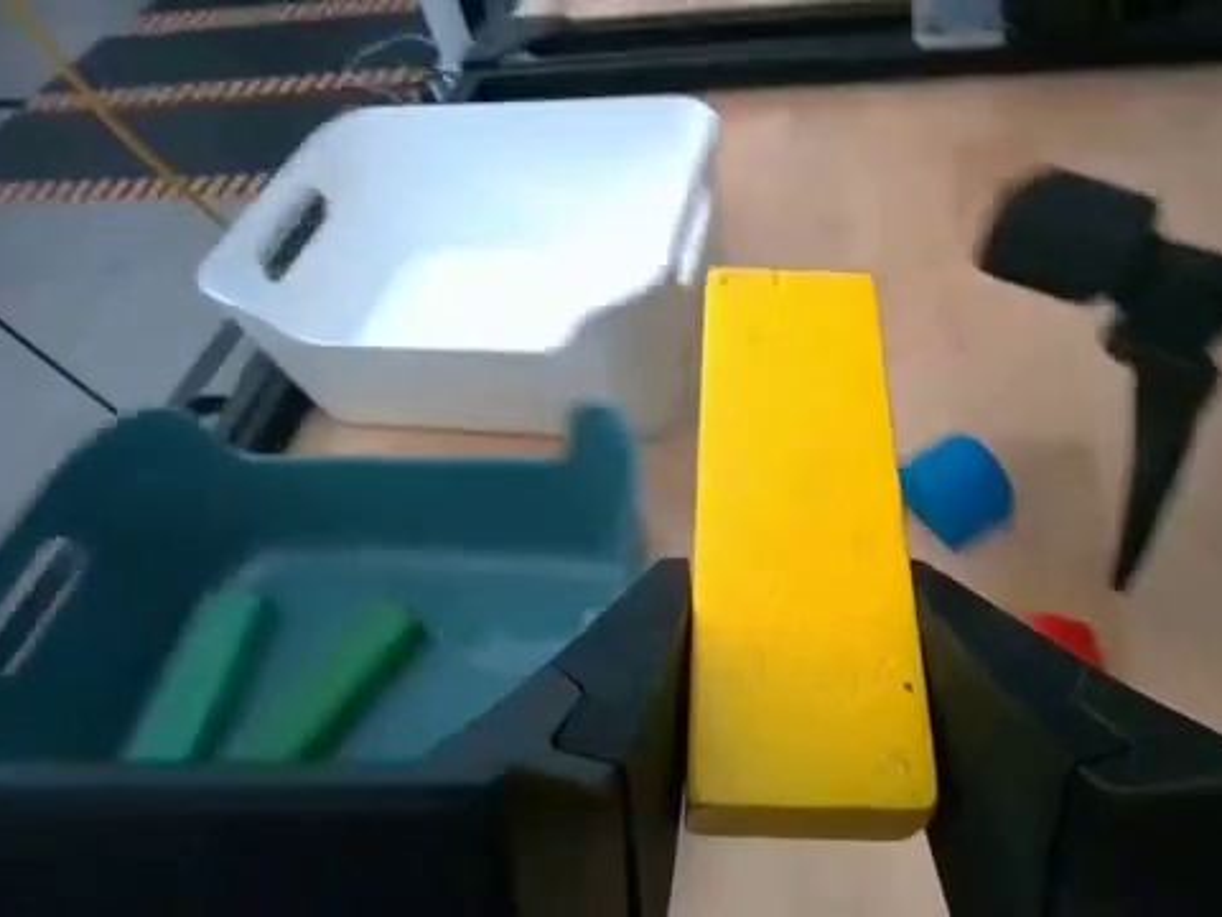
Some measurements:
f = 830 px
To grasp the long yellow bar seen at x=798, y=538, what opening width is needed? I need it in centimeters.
2.4cm.
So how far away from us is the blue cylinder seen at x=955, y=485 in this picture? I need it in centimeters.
29.3cm.
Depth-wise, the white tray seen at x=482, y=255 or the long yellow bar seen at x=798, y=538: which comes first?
The long yellow bar.
